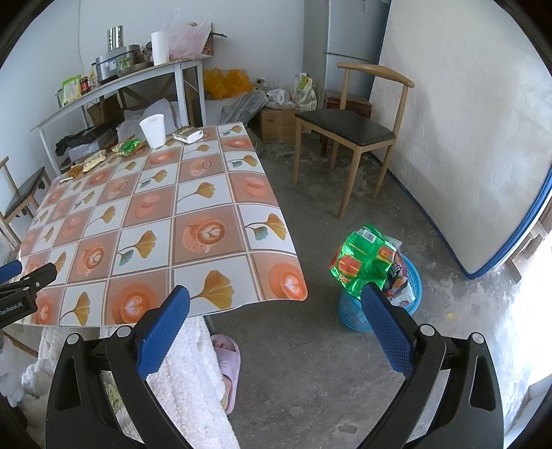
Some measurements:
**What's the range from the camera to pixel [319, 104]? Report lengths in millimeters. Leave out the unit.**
1572

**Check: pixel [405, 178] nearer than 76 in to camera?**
yep

